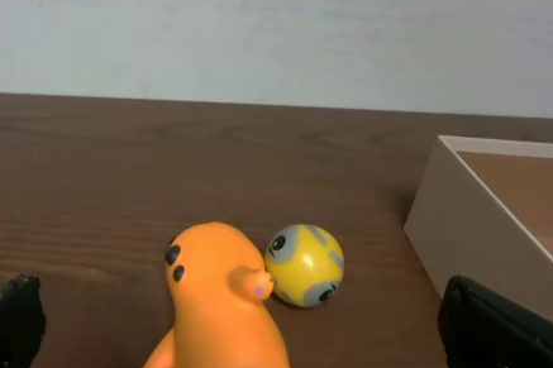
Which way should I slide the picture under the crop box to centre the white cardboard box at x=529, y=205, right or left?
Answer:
left
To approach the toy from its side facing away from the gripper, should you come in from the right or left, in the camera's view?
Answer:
right
